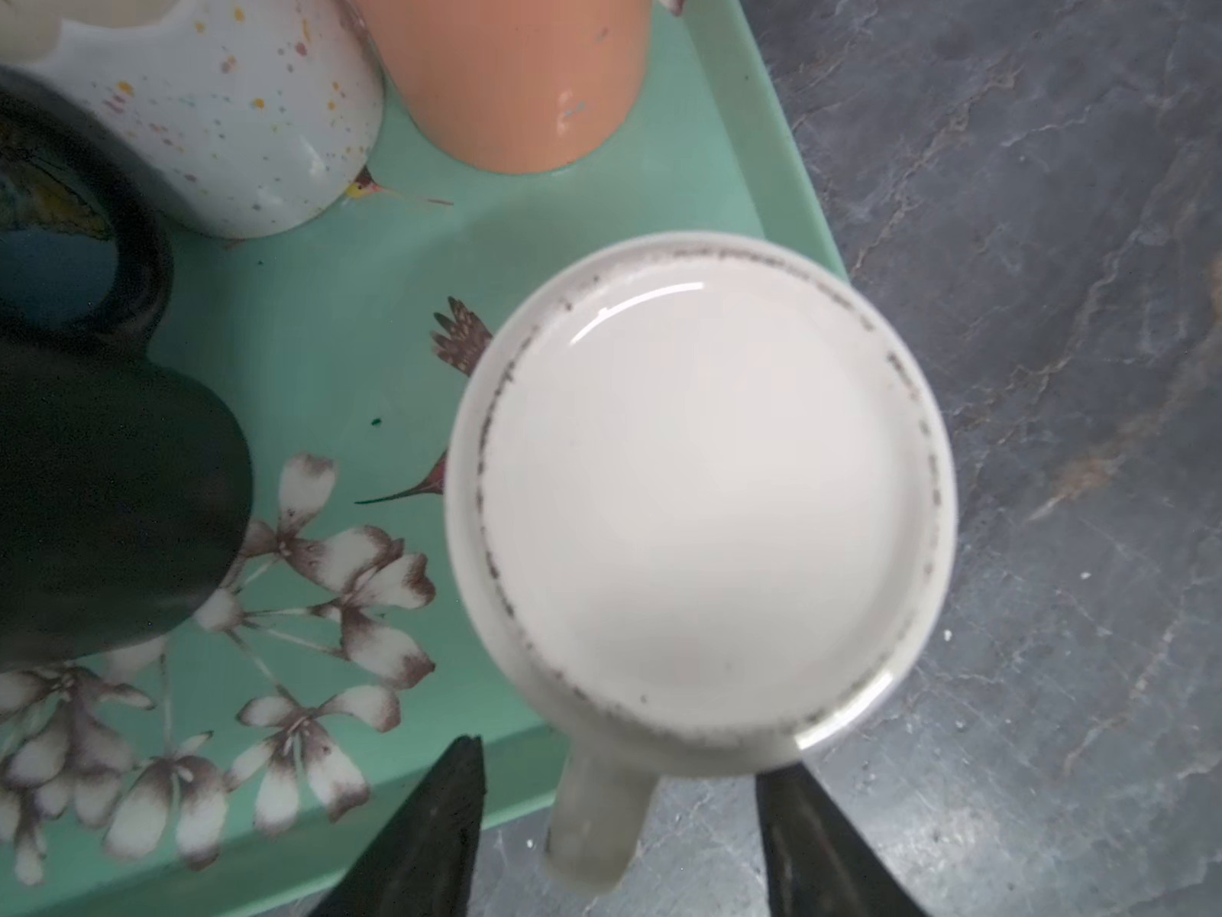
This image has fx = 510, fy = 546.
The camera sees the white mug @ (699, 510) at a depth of 3 inches.
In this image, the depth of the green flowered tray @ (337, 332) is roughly 7 inches.
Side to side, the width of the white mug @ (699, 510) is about 3 inches.
